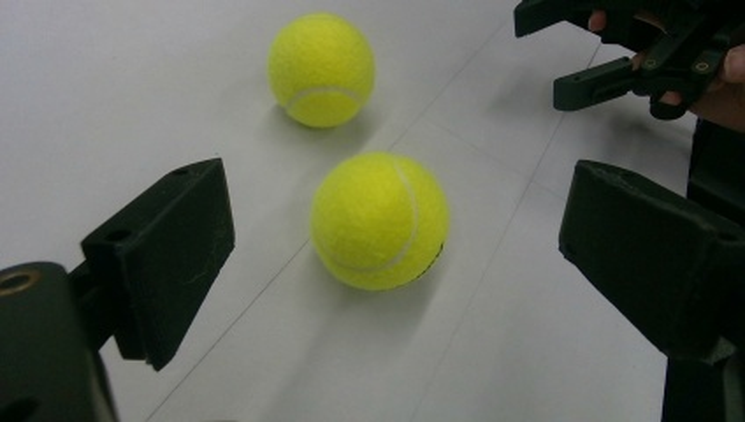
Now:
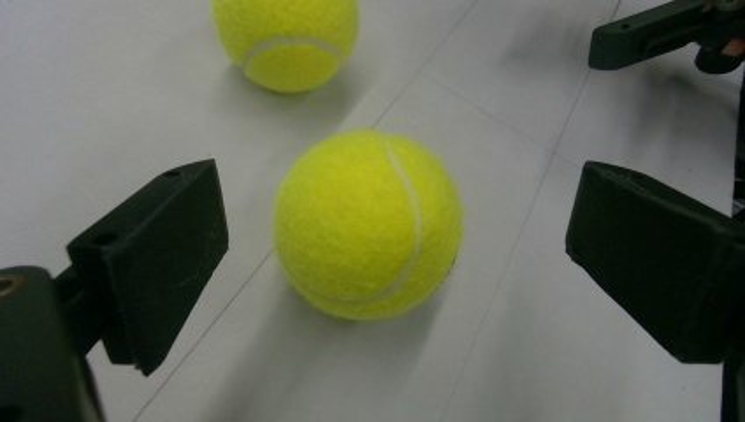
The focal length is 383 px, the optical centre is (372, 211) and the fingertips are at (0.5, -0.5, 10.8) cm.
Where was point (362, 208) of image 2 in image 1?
[376, 200]
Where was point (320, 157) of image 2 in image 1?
[347, 167]
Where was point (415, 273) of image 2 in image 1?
[412, 248]
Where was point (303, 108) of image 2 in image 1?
[329, 139]
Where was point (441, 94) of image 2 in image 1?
[439, 132]
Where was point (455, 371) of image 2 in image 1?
[446, 341]
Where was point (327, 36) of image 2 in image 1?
[351, 86]
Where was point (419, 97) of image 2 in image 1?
[420, 134]
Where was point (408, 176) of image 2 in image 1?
[408, 181]
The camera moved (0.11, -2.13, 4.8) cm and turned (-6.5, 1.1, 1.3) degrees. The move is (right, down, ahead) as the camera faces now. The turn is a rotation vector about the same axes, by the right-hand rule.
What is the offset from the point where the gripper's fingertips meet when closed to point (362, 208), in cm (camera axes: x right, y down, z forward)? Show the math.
In image 1: (376, 200)
Lens distortion: small
Without the rotation = (376, 200) rotated by (6.5, -1.1, -1.3) degrees = (368, 156)
Parallax in y = 156 - 208 = -52 px
Pixels from centre = 156 - 211 = -55 px
Depth = (focal length * move down - pixels from centre * move ahead) / parallax = (383 * (-2.13) - (-55) * 4.8) / (-52) = (-815.79 - (-264)) / (-52) = -551.79 / (-52) = 10.6 cm
Right of the camera = (x - centre x) * depth / focal length = (362 - 372) * 10.6 / 383 = -0.3 cm
Down from the camera = (y - centre y) * depth / focal length = (208 - 211) * 10.6 / 383 = -0.1 cm
Offset = (right, down, depth) - fingertips = (-0.3, -0.1, 10.6) - (0.5, -0.5, 10.8) = (-0.8, 0.4, -0.2) cm
Between the fingers? yes
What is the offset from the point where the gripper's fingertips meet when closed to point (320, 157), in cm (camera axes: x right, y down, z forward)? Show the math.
In image 1: (347, 167)
Lens distortion: small
Without the rotation = (347, 167) rotated by (6.5, -1.1, -1.3) degrees = (338, 123)
Parallax in y = 123 - 157 = -34 px
Pixels from centre = 123 - 211 = -88 px
Depth = (focal length * move down - pixels from centre * move ahead) / parallax = (383 * (-2.13) - (-88) * 4.8) / (-34) = (-815.79 - (-422.4)) / (-34) = -393.39 / (-34) = 11.6 cm
Right of the camera = (x - centre x) * depth / focal length = (320 - 372) * 11.6 / 383 = -1.6 cm
Down from the camera = (y - centre y) * depth / focal length = (157 - 211) * 11.6 / 383 = -1.6 cm
Offset = (right, down, depth) - fingertips = (-1.6, -1.6, 11.6) - (0.5, -0.5, 10.8) = (-2.1, -1.1, 0.8) cm
Between the fingers? maybe
